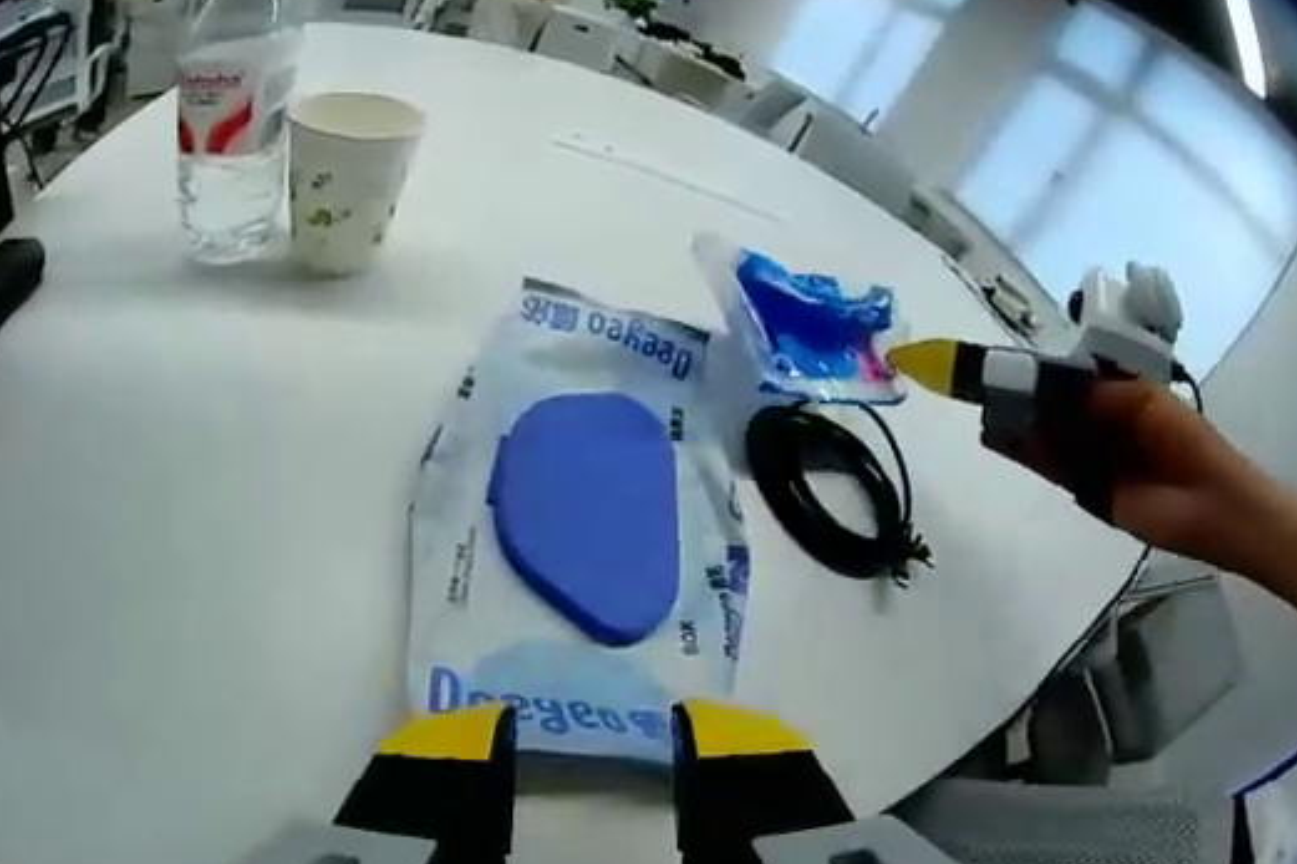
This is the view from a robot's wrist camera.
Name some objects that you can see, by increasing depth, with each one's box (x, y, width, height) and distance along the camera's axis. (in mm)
blue and white plastic package: [408, 279, 341, 485], 147 mm
paper cup: [289, 92, 137, 184], 169 mm
blue plastic packet: [692, 232, 214, 171], 259 mm
black coiled cable: [747, 406, 187, 182], 261 mm
gray mesh chair: [797, 110, 117, 112], 1346 mm
gray mesh chair: [734, 75, 73, 62], 1969 mm
gray mesh chair: [533, 7, 84, 65], 2223 mm

